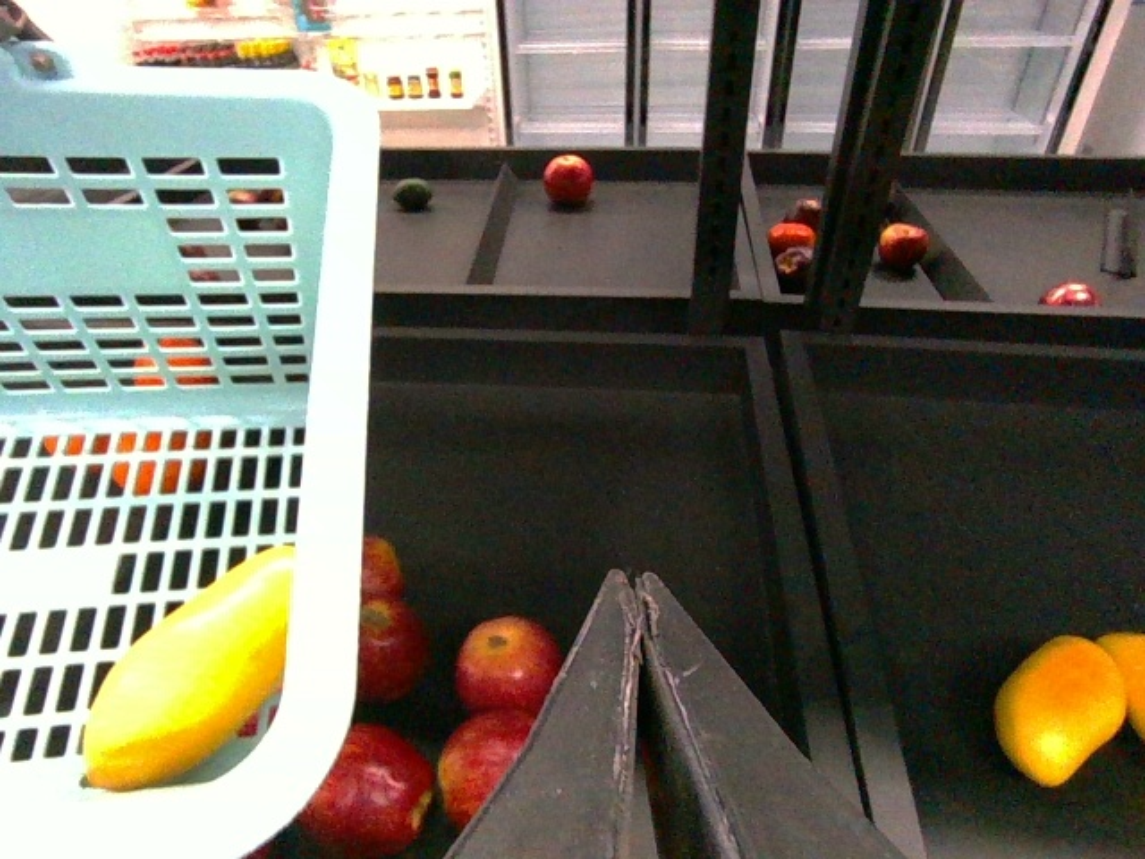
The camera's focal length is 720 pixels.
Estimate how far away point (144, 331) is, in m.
0.36
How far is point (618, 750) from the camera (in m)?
0.07
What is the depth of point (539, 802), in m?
0.06
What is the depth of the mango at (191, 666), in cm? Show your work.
Physical size ≈ 5.6 cm
Endpoints: (157, 625), (242, 727)
Apparent size = √((242 − 157)² + (727 − 625)²) = 133 px
Depth = focal length × physical size / apparent size = 720 × 5.6 / 133 = 30.3 cm
